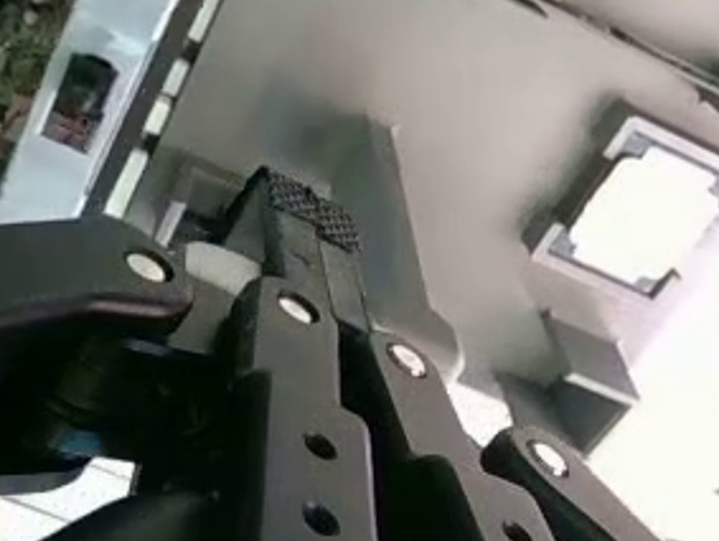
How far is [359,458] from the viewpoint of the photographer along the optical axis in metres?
0.10

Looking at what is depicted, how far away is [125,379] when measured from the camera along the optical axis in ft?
0.35

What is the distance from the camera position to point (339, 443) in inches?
3.87

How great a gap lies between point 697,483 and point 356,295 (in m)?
0.39

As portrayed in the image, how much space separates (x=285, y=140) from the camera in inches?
14.68

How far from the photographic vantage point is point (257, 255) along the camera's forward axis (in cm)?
15.1

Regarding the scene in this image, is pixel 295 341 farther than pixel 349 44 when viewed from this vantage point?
No

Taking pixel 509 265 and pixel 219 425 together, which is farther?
pixel 509 265

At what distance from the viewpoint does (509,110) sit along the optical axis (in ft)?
1.22

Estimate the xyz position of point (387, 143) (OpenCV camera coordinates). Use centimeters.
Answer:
(0.9, -4.4, 35.8)

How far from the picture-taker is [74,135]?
0.634 feet

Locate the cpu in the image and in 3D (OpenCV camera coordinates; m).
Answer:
(656, 219), at (0.107, -0.018, 0.384)

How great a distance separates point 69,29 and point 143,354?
97mm

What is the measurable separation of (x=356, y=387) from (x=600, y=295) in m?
0.31

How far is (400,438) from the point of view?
11.3cm

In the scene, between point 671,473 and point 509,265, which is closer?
point 509,265

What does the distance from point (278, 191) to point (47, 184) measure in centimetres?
6.0

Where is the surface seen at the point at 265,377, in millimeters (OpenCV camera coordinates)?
(-10, 11, 102)
